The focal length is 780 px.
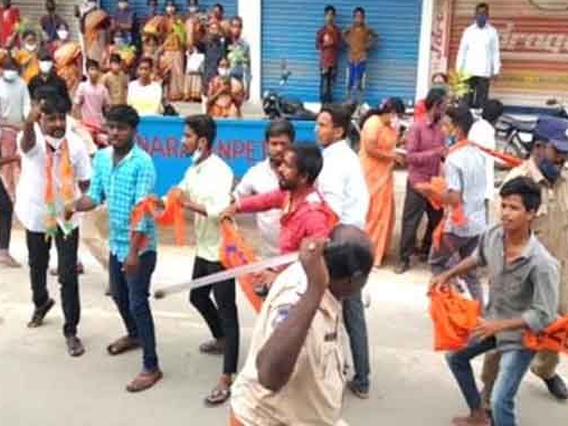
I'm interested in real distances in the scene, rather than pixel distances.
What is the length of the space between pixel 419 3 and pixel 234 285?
31.2ft

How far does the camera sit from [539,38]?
12280 millimetres

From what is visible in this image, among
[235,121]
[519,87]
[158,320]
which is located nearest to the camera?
[158,320]

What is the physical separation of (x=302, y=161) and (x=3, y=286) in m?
3.67

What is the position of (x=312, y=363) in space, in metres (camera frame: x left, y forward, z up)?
(-0.09, 2.52, -0.49)

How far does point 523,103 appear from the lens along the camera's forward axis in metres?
12.6

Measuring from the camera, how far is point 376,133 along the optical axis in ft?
22.3

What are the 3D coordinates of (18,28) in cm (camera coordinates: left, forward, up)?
(461, 1354, 320)

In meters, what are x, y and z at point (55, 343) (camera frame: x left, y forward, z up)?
(1.59, 5.44, -0.91)

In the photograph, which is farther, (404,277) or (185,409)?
(404,277)

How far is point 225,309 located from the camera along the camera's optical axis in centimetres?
460

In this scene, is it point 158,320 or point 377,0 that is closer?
point 158,320

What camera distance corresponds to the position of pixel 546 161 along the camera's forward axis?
429cm

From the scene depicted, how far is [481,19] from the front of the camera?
1181 centimetres

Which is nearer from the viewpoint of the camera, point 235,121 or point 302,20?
point 235,121

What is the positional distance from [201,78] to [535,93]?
5.44 metres

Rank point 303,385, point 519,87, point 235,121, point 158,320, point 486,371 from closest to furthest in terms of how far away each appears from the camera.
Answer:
point 303,385 → point 486,371 → point 158,320 → point 235,121 → point 519,87

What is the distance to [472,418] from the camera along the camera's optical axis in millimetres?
4384

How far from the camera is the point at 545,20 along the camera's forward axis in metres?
12.2

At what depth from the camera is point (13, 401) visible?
4.69 metres

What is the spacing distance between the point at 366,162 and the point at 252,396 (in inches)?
177

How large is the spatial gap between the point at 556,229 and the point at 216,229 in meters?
1.97

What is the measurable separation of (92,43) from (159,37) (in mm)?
1360
